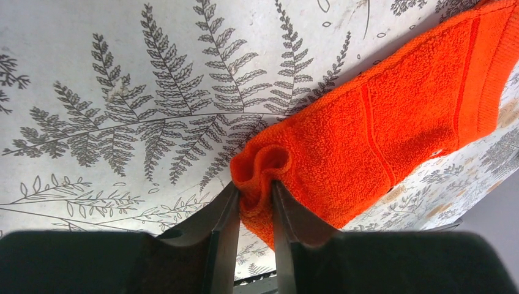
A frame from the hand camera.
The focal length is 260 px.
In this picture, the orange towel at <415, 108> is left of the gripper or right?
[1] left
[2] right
2
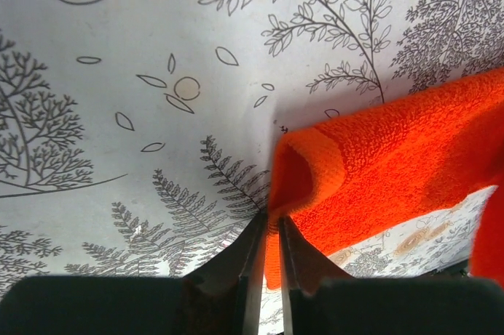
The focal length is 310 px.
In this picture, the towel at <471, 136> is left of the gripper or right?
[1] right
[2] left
1
